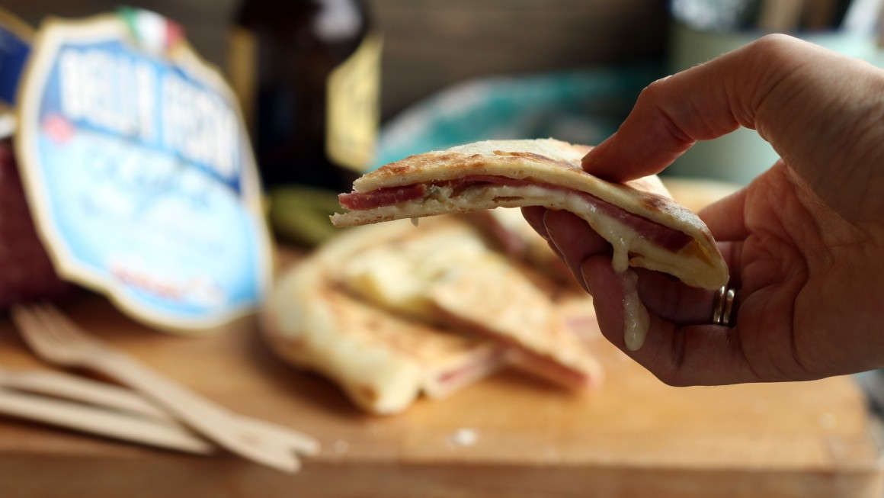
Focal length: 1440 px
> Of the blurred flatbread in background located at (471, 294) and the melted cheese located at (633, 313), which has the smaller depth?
The melted cheese is closest.
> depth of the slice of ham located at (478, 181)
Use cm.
The depth is 43.5 centimetres.
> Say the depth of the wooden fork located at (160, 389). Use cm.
Roughly 61.3 centimetres.
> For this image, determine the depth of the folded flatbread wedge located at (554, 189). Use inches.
Roughly 17.1 inches from the viewpoint.
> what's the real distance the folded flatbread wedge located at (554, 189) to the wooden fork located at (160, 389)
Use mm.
Best guess: 248 millimetres.
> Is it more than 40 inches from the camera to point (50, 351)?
no
